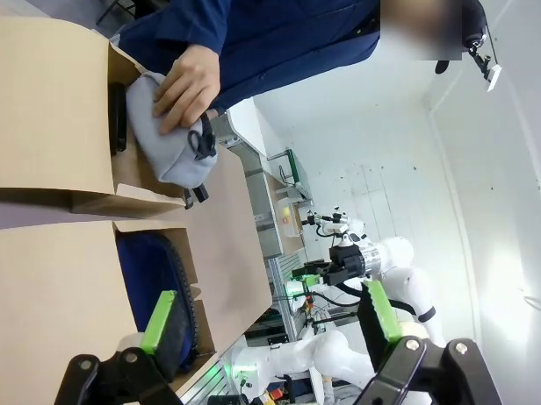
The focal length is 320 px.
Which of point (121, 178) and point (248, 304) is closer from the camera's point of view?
point (121, 178)

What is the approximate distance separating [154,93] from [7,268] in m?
0.350

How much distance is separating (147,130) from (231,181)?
2.051ft

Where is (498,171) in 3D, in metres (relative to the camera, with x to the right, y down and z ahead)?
(2.090, -0.292, 2.390)

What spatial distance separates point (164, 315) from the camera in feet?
0.376

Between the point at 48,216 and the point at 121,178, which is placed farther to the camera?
the point at 121,178

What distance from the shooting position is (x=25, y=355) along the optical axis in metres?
0.191

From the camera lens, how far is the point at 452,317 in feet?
10.164

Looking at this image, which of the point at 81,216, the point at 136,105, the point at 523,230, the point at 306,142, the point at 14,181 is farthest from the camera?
the point at 306,142

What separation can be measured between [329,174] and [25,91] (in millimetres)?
3685

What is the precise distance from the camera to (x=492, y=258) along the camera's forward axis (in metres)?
2.636

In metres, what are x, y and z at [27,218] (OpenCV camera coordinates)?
(-0.282, 0.018, 0.294)

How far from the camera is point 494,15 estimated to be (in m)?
1.805

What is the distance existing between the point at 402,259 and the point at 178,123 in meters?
0.680

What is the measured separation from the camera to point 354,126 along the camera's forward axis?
3.788 meters

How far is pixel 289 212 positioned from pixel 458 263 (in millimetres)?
2085

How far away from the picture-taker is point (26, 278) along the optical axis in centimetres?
21.9

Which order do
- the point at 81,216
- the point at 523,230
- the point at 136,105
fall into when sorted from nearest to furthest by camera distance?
the point at 81,216 < the point at 136,105 < the point at 523,230

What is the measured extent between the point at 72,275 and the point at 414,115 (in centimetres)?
403.9

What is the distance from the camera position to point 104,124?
0.358 metres

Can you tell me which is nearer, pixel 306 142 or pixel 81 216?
pixel 81 216

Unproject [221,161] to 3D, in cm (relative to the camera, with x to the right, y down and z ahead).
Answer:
(-16.0, -13.4, 103.2)

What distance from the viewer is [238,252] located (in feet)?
3.177
